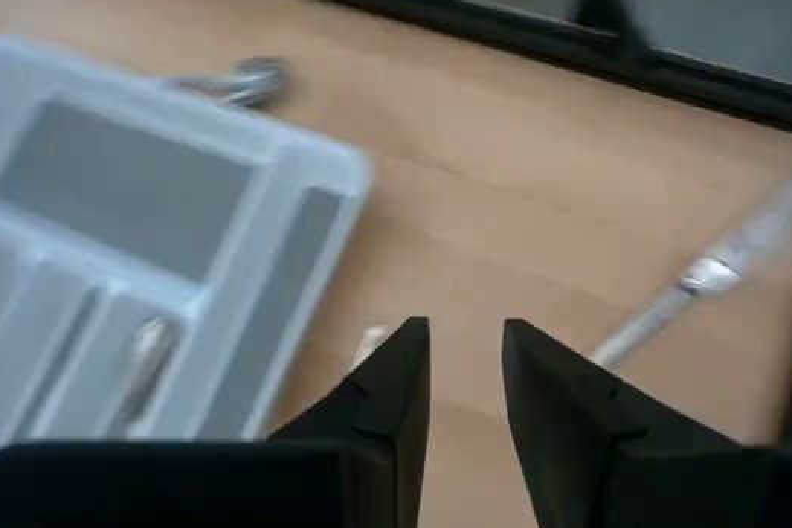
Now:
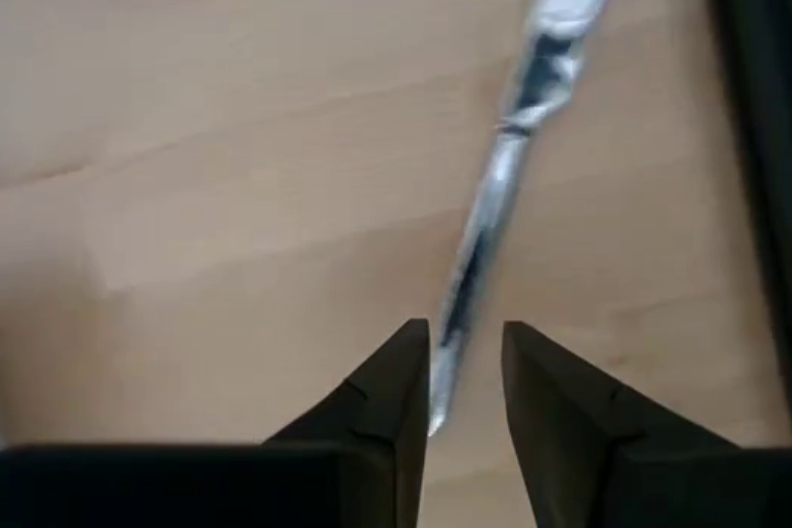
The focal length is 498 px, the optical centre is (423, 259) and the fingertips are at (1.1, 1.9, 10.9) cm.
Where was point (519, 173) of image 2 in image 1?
[676, 314]
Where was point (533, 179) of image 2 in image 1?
[681, 322]
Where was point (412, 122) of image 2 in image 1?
[633, 253]
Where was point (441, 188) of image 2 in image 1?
[629, 296]
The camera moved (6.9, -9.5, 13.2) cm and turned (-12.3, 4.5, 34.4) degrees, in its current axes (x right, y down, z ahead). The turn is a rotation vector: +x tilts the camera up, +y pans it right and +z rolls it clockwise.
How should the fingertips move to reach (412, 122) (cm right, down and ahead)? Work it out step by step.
In image 1: (633, 253)
Lens distortion: small
Without the rotation = (633, 253) rotated by (12.3, -4.5, -34.4) degrees = (527, 41)
Disparity in x = 527 - 412 = 115 px
Pixels from centre = 527 - 423 = 104 px
Depth = (focal length · move right - pixels from centre · move ahead) / disparity = (498 · 6.9 - 104 · 13.2) / 115 = (3436.2 - 1372.8) / 115 = 2063.4 / 115 = 17.9 cm
Right of the camera = (x - centre x) · depth / focal length = (412 - 423) · 17.9 / 498 = -0.4 cm
Down from the camera = (y - centre y) · depth / focal length = (122 - 259) · 17.9 / 498 = -4.9 cm
Offset = (right, down, depth) - fingertips = (-0.4, -4.9, 17.9) - (1.1, 1.9, 10.9) = (-1.5, -6.8, 7.0) cm
Is that point where the fingertips would close? no
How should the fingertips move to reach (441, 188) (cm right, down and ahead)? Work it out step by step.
In image 1: (629, 296)
Lens distortion: small
Without the rotation = (629, 296) rotated by (12.3, -4.5, -34.4) degrees = (546, 83)
Disparity in x = 546 - 441 = 105 px
Pixels from centre = 546 - 423 = 123 px
Depth = (focal length · move right - pixels from centre · move ahead) / disparity = (498 · 6.9 - 123 · 13.2) / 105 = (3436.2 - 1623.6) / 105 = 1812.6 / 105 = 17.3 cm
Right of the camera = (x - centre x) · depth / focal length = (441 - 423) · 17.3 / 498 = 0.6 cm
Down from the camera = (y - centre y) · depth / focal length = (188 - 259) · 17.3 / 498 = -2.5 cm
Offset = (right, down, depth) - fingertips = (0.6, -2.5, 17.3) - (1.1, 1.9, 10.9) = (-0.5, -4.4, 6.4) cm
Is that point where the fingertips would close? no
